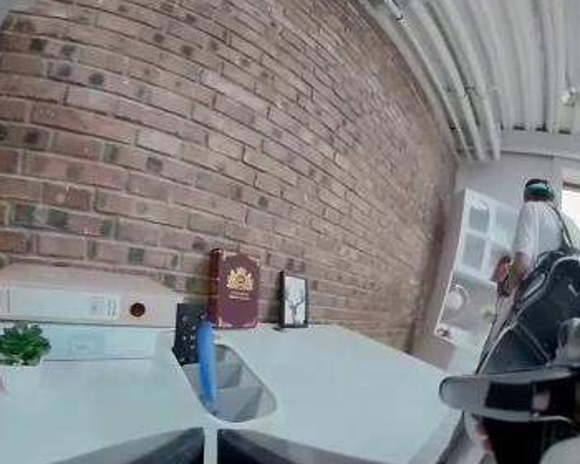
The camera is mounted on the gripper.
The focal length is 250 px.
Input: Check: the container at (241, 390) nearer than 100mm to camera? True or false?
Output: false
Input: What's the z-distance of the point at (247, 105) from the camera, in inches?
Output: The point at (247, 105) sits about 31.3in away.
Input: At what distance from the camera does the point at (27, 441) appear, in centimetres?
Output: Around 9.1cm.
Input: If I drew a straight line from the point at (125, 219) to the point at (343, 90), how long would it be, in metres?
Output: My estimate is 1.087m.
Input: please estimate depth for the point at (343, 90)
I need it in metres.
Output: I'd estimate 1.172m.
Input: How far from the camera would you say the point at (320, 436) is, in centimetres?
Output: About 28.8cm.
